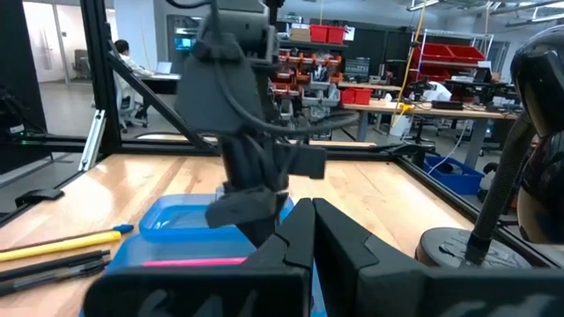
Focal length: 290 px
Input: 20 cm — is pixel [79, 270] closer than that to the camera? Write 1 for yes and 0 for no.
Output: 0
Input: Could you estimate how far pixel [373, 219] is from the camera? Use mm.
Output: 458 mm
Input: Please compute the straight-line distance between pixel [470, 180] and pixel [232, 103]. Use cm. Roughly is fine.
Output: 252 cm
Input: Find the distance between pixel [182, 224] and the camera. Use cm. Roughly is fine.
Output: 41 cm
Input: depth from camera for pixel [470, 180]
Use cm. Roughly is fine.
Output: 223 cm
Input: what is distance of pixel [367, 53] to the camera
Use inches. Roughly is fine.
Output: 149 in
